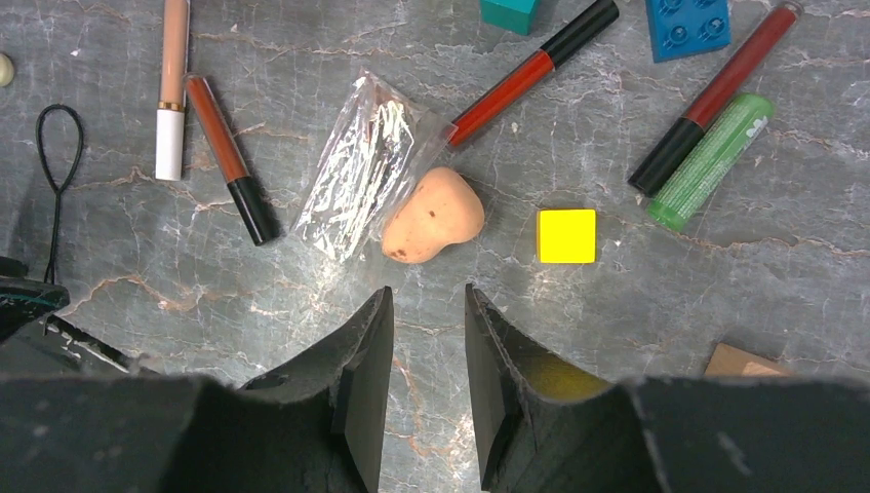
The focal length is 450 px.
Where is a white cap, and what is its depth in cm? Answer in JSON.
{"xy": [170, 118], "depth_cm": 24.9}
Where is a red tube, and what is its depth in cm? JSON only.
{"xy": [536, 67], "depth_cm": 21.6}
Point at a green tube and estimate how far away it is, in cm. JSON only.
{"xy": [680, 197], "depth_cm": 20.5}
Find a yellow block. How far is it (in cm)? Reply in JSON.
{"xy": [566, 226], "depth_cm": 20.7}
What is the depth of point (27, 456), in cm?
3.1
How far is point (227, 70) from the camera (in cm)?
25.3
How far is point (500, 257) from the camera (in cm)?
23.8
